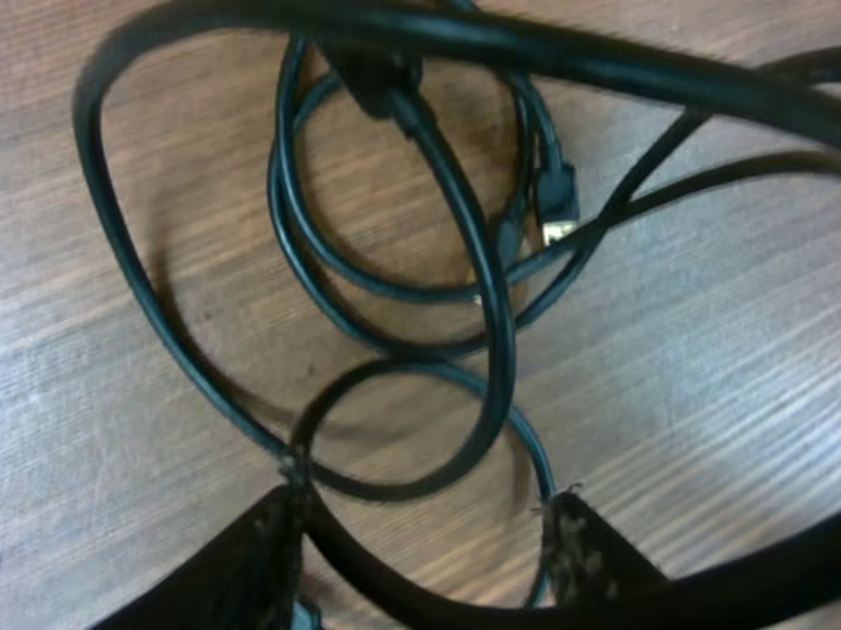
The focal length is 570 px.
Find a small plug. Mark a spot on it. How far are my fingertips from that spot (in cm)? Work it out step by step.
Where the fingertips would meet: pixel (428, 517), depth ≈ 9.5 cm
Small plug: pixel (556, 182), depth ≈ 20.0 cm
Forward = object depth - fingertip depth = 20.0 - 9.5 = 10.5 cm
Right of the fingertips ≈ 4.4 cm
Down from the fingertips ≈ -8.1 cm
Total distance = √(forward² + right² + down²) = √(10.5² + 4.4² + (-8.1)²) = 14.0 cm
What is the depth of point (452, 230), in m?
0.20
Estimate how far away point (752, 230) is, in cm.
23.9
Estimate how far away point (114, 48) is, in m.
0.16
